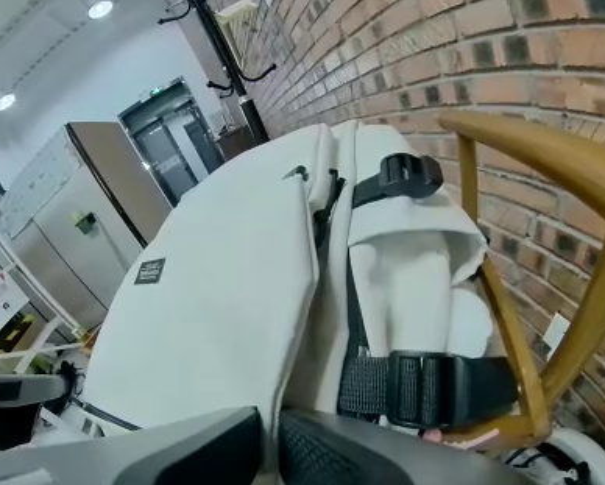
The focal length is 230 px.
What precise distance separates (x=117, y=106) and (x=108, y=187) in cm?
381.2

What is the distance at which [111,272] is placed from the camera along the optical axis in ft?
6.100

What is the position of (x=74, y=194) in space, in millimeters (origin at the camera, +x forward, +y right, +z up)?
(1542, -1949, 536)

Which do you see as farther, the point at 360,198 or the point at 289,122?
the point at 289,122

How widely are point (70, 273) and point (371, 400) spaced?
2.884 metres

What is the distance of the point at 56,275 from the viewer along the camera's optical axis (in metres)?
1.675

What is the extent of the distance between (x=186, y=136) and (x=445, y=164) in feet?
17.376

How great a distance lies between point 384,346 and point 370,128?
7.51 inches

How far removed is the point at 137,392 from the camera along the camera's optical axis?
12.0 cm

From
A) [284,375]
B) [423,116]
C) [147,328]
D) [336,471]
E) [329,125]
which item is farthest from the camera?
[329,125]

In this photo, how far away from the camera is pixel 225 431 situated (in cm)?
6.4

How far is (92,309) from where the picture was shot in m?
1.904

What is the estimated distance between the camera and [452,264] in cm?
12.8

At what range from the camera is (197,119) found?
4.479 m

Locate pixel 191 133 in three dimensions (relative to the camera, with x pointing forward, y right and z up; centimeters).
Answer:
(452.3, -222.5, 235.5)

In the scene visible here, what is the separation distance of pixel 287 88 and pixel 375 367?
1466mm

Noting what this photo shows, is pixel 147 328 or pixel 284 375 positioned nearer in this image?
pixel 284 375

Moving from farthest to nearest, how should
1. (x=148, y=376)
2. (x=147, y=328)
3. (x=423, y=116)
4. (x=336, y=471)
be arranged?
(x=423, y=116), (x=147, y=328), (x=148, y=376), (x=336, y=471)

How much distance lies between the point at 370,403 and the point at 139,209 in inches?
102.84

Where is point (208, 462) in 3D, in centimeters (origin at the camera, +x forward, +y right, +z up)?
(5.2, -3.0, -7.1)

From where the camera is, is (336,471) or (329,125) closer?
(336,471)

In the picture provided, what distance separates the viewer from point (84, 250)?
1.715 meters

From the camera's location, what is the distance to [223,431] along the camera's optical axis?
6.4 cm
